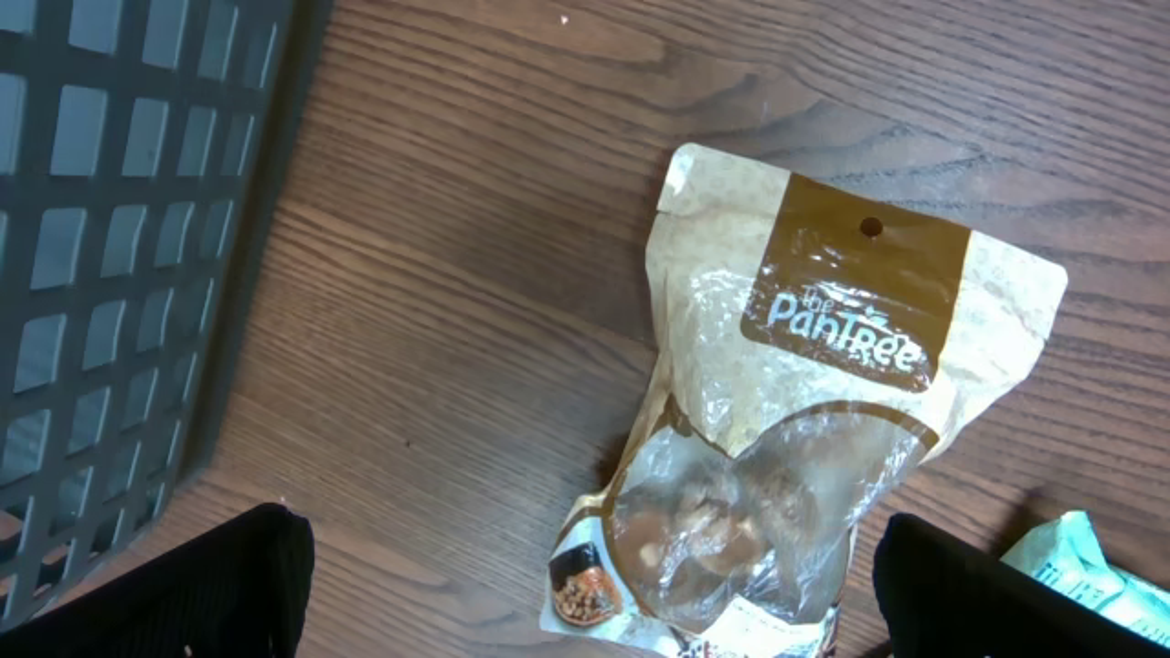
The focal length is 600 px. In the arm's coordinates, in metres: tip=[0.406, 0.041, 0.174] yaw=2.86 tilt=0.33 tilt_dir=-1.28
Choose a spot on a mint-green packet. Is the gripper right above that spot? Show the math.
Mint-green packet: pixel (1057, 556)
Where the gripper would land: (656, 347)
Offset right in the picture ≈ 0.156 m
Offset up in the picture ≈ -0.072 m
Picture right, in the arm's axes = (cos(yaw), sin(yaw)) = (cos(2.86), sin(2.86)) = (-0.961, 0.278)
Picture up, in the arm's axes = (-sin(yaw), cos(yaw)) = (-0.278, -0.961)
Move = offset right × picture right + offset up × picture up = 0.156 × (-0.961, 0.278) + (-0.072) × (-0.278, -0.961) = (-0.130, 0.113) m
Goal = tip + move = (0.406, 0.041) + (-0.130, 0.113) = (0.276, 0.154) m
Length of the move = √((-0.130)² + 0.113²) = 0.172 m
Lined up (within 0.02 m)? 0.172 ≥ 0.02, so no
